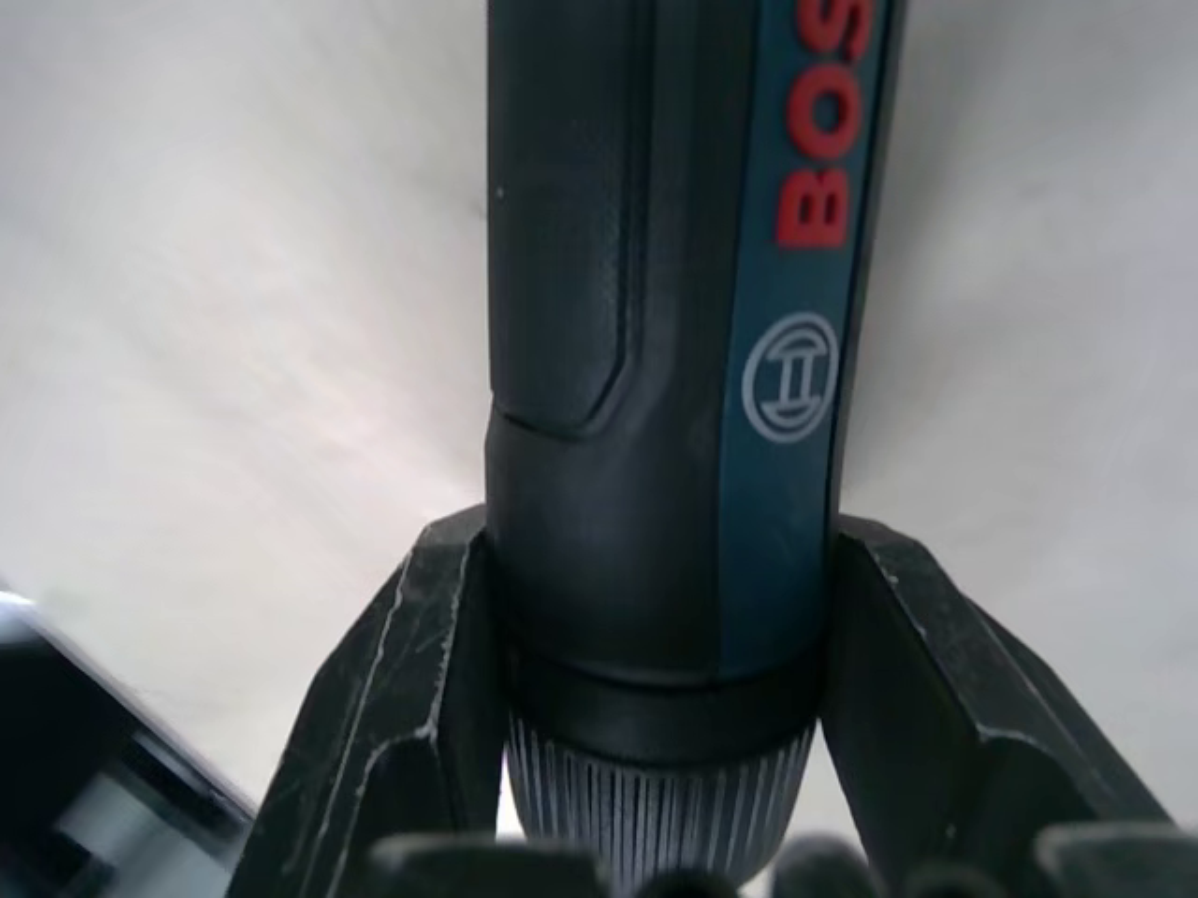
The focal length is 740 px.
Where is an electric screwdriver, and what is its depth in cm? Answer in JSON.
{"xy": [684, 148], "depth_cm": 5.5}
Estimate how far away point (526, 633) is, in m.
0.07
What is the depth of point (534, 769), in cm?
7.8
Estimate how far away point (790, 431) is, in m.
0.06
